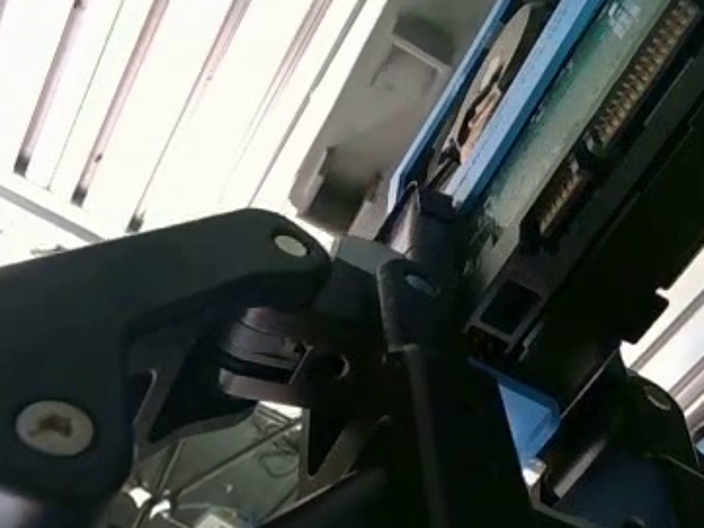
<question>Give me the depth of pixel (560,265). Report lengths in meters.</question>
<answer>0.12 meters.</answer>
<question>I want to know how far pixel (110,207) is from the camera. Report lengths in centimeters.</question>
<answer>55 centimeters.</answer>
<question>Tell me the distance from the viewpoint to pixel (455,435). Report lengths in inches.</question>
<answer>3 inches.</answer>
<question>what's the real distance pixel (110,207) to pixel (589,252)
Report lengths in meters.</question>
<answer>0.48 meters.</answer>
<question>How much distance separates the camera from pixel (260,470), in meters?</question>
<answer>1.77 meters.</answer>
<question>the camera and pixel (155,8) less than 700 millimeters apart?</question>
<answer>Yes.</answer>
